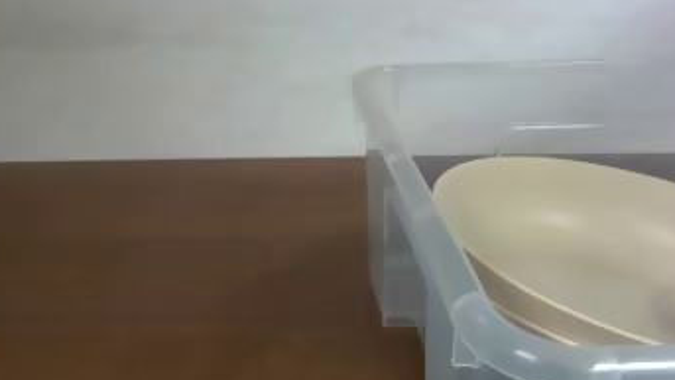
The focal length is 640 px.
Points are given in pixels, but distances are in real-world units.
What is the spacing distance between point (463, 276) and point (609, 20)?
46.9 centimetres

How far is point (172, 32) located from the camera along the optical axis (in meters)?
0.57

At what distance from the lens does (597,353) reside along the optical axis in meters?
0.18

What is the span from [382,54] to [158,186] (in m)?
0.23

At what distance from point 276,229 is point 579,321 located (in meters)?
0.27

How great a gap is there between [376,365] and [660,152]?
0.23m

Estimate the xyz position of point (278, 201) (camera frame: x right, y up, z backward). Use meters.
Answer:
(-0.051, -0.010, -0.543)

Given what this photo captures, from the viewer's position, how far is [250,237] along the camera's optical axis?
0.49 meters

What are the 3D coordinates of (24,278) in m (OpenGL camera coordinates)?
(-0.222, -0.062, -0.423)

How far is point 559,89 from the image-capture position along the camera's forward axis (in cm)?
42.3

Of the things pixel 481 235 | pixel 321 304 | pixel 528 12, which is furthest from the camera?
pixel 528 12

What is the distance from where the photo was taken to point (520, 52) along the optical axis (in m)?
0.60

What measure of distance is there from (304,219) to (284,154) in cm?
13.0

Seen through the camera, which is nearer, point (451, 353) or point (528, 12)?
point (451, 353)

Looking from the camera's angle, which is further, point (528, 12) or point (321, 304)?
point (528, 12)

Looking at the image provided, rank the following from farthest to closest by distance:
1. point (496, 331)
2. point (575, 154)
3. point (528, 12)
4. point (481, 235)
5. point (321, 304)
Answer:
1. point (528, 12)
2. point (575, 154)
3. point (321, 304)
4. point (481, 235)
5. point (496, 331)

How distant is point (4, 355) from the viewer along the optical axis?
0.35 m

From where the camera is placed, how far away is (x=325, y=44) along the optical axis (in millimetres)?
587

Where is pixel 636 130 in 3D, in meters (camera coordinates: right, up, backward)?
(0.183, 0.035, -0.438)

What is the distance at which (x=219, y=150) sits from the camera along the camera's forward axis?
0.62 meters

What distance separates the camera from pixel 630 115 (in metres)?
0.43

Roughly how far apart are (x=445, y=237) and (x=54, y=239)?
0.36m

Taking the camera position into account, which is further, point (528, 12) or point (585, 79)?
point (528, 12)
